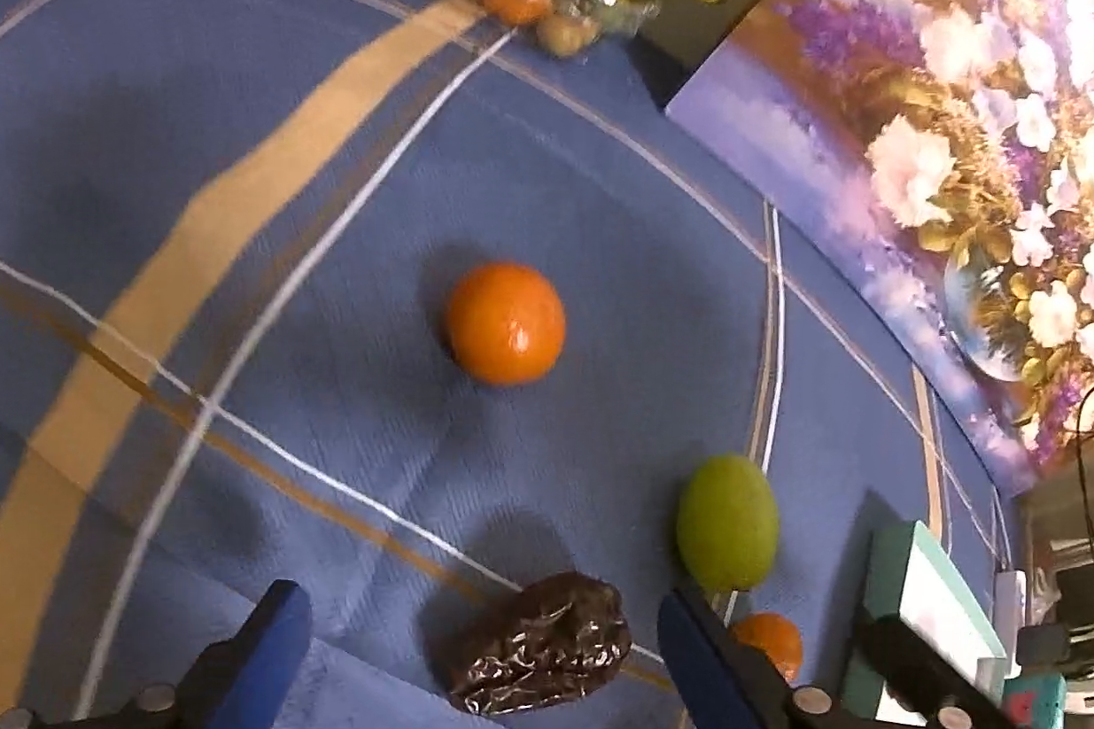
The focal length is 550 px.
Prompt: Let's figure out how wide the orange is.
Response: 1.5 in

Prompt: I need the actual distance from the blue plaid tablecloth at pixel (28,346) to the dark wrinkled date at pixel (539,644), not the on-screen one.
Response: 6.7 in

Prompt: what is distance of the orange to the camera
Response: 6.0 in

